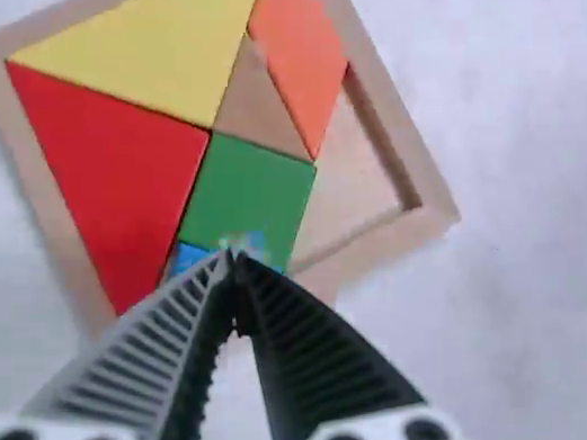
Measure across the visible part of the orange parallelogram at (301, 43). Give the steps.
Physical size ≈ 2.5 cm
Endpoints: (266, 61), (334, 27)
Size in the image = √((334 − 266)² + (61 − 27)²) = 76 px
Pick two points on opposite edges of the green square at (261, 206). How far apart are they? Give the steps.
Physical size ≈ 3.4 cm
Endpoints: (195, 185), (301, 220)
Size in the image = √((301 − 195)² + (220 − 185)²) = 112 px
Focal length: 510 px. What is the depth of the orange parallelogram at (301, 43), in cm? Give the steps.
Depth = focal length × physical size ÷ size in the image = 510 × 2.5 ÷ 76 = 16.8 cm
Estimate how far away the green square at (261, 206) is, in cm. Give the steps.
Depth = focal length × physical size ÷ size in the image = 510 × 3.4 ÷ 112 = 15.5 cm
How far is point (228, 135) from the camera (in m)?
0.157
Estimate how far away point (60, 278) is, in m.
0.160
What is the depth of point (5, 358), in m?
0.158
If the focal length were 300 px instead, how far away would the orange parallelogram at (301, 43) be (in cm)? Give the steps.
Depth = focal length × physical size ÷ size in the image = 300 × 2.5 ÷ 76 = 9.9 cm
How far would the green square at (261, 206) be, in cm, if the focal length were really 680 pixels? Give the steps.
Depth = focal length × physical size ÷ size in the image = 680 × 3.4 ÷ 112 = 20.6 cm
